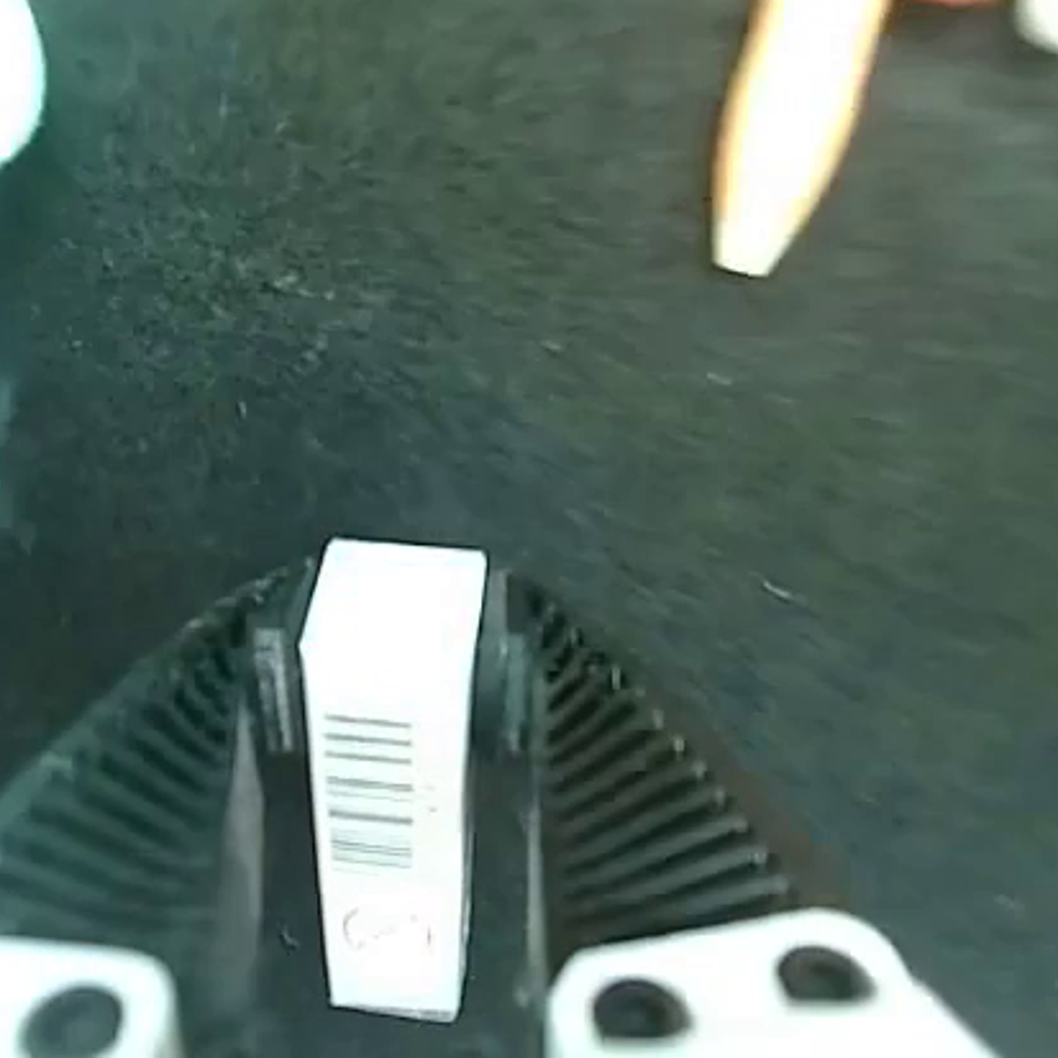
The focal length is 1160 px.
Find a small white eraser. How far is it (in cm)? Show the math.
Location: (393, 623)
Edge pixels: (311, 776), (467, 784)
Span in the image = sqrt((467 - 311)^2 + (784 - 776)^2) = 156 px
Physical span ≈ 1.7 cm
Depth = focal length * physical span / span in the image = 1160 * 1.7 / 156 = 12.6 cm
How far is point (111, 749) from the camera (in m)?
0.101
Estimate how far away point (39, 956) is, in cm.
7.6
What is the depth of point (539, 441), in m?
0.157
